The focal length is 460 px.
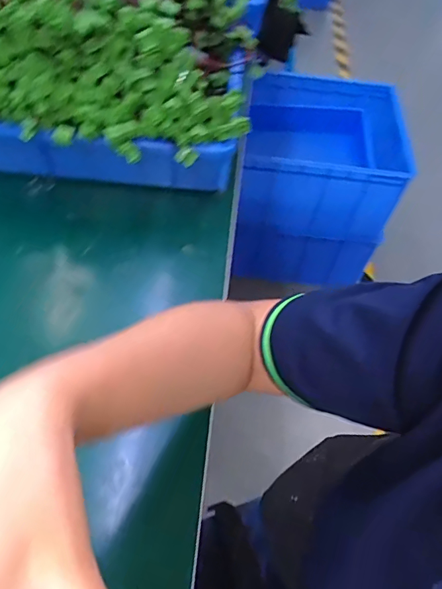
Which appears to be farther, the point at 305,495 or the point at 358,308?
the point at 305,495

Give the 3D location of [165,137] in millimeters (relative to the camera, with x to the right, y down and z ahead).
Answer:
(-59, -165, 483)

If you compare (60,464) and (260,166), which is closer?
(60,464)

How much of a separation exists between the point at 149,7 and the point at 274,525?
55.3cm

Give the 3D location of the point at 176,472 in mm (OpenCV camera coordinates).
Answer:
(-35, 138, 355)

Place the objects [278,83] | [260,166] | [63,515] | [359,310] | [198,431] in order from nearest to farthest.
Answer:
1. [63,515]
2. [359,310]
3. [198,431]
4. [260,166]
5. [278,83]

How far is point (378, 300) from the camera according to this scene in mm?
273

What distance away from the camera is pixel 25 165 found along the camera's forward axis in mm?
541

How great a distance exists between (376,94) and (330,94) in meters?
0.123

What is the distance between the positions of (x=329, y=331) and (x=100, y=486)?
0.211 metres

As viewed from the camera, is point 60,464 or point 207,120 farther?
point 207,120

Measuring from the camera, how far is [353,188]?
3.630 ft

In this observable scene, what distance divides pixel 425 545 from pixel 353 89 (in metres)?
1.211

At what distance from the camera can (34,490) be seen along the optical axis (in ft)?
0.510

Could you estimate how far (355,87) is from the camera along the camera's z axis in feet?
3.952

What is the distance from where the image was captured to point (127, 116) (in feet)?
1.558

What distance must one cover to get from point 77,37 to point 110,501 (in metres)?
0.418

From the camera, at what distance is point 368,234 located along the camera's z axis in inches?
49.27

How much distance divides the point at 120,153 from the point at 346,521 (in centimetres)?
40.1

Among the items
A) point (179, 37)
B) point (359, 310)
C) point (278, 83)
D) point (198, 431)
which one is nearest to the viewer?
point (359, 310)

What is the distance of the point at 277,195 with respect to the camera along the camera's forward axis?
115.0cm

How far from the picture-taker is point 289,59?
1565 millimetres

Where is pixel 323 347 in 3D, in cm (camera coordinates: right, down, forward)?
(6.1, 3.1, 27.4)
